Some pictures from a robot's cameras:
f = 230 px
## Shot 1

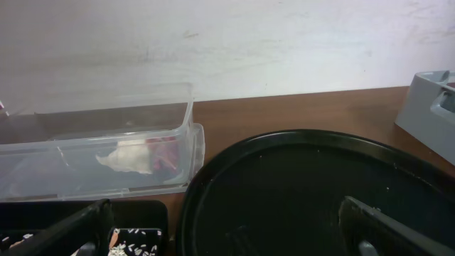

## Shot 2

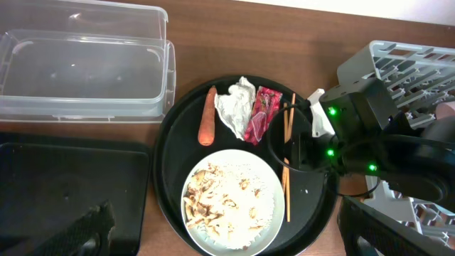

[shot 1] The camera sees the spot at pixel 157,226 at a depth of 28.6cm.
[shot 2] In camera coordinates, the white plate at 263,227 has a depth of 41.6cm.
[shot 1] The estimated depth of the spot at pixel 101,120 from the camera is 49.7cm.
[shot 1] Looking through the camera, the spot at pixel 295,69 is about 60.6cm away.
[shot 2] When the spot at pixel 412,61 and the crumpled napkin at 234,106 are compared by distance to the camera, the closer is the crumpled napkin at 234,106.
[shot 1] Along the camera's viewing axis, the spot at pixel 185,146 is 30.6cm out.
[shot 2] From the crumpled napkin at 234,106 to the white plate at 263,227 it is 23.6cm.
